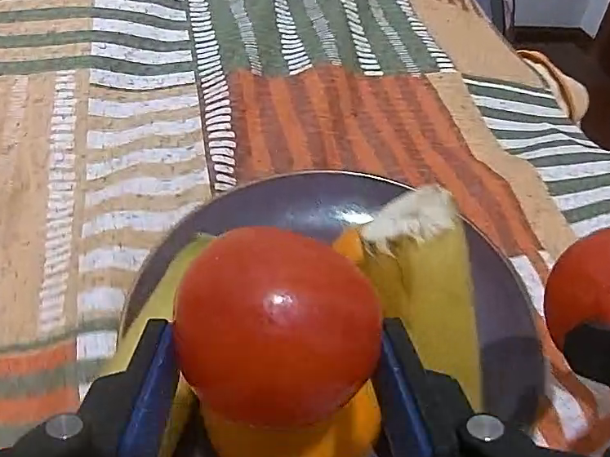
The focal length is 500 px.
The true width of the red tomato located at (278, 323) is 4 cm.
